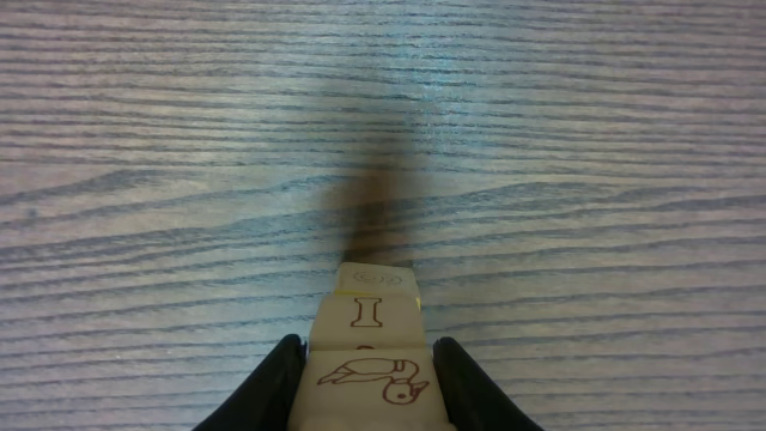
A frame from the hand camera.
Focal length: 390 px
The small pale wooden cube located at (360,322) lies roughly 1.4 centimeters from the fingertips.
